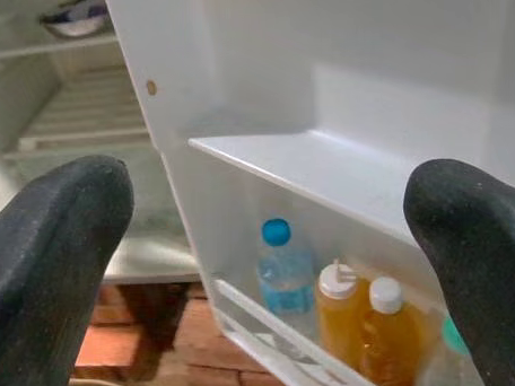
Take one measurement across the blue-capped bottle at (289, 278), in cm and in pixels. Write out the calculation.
True size ≈ 6.4 cm
Edges: (259, 279), (314, 278)
Size in the image = √((314 - 259)² + (279 - 278)²) = 55 px
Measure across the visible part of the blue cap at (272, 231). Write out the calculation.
True size ≈ 3.0 cm
Edges: (262, 231), (290, 231)
Size in the image = 290 - 262 = 28 px
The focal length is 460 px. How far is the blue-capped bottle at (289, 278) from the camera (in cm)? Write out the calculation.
Depth = focal length × true size / size in the image = 460 × 6.4 / 55 = 53.5 cm
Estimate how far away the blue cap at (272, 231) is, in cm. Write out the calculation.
Depth = focal length × true size / size in the image = 460 × 3.0 / 28 = 49.3 cm
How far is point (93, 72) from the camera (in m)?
0.947
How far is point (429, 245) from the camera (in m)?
0.095
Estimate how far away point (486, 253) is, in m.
0.075
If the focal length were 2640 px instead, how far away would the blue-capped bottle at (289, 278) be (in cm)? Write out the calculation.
Depth = focal length × true size / size in the image = 2640 × 6.4 / 55 = 307.2 cm
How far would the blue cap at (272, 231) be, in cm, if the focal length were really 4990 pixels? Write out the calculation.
Depth = focal length × true size / size in the image = 4990 × 3.0 / 28 = 534.6 cm
